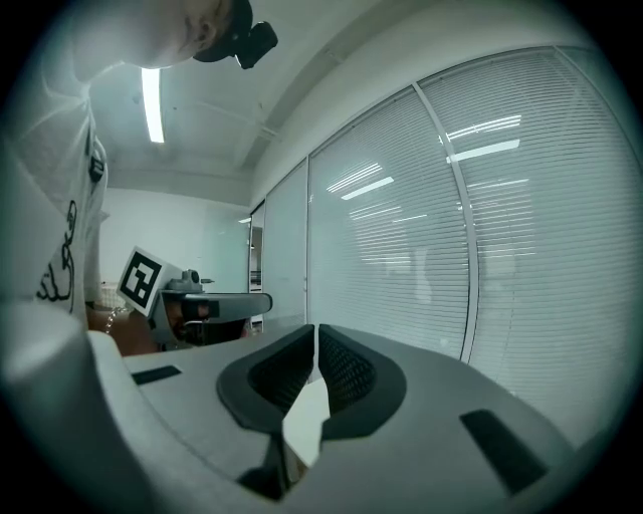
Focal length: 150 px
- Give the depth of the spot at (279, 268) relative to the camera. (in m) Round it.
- That's 1.63 m.
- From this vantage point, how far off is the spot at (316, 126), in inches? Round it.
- 51 in from the camera.
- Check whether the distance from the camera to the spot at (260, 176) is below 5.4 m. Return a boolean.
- true
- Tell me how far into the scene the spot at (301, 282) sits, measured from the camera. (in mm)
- Its depth is about 1309 mm.
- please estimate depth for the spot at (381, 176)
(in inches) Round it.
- About 32 in from the camera.
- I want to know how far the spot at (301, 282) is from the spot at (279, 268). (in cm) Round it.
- Somewhere around 44 cm.
